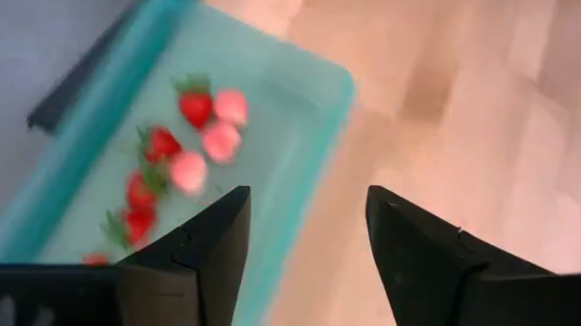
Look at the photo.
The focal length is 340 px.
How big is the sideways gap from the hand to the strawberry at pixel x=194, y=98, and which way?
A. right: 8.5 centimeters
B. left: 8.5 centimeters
B

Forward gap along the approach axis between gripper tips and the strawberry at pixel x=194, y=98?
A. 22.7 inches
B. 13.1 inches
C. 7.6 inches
C

